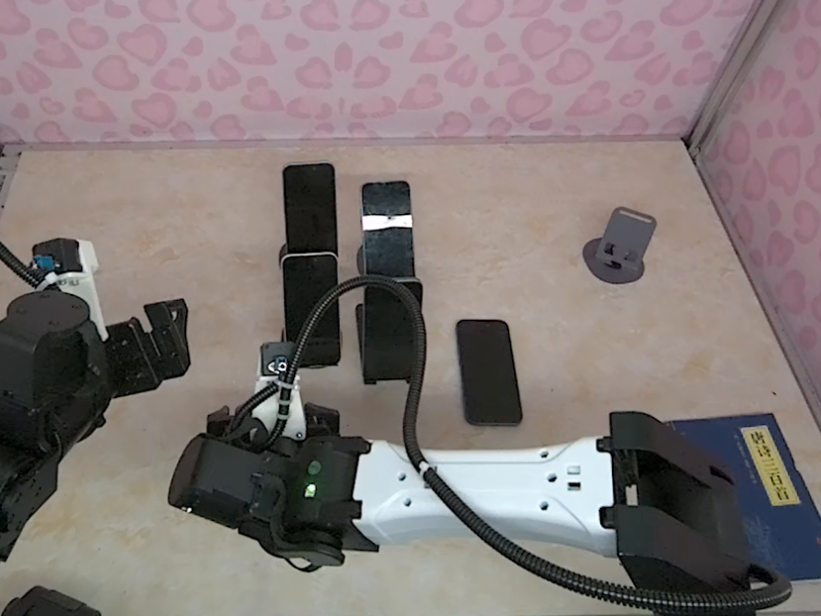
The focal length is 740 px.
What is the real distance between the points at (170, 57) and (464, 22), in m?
0.445
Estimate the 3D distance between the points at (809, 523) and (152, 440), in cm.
76.0
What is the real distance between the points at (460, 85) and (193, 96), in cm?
42.6
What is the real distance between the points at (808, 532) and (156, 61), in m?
1.029
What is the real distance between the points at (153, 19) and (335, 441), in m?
0.724
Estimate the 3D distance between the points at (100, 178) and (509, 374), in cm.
69.0
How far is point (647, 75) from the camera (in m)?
1.175
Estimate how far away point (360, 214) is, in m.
1.022
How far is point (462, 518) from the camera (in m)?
0.473
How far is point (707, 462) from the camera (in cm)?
49.0
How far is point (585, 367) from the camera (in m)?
0.980
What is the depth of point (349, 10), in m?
1.077
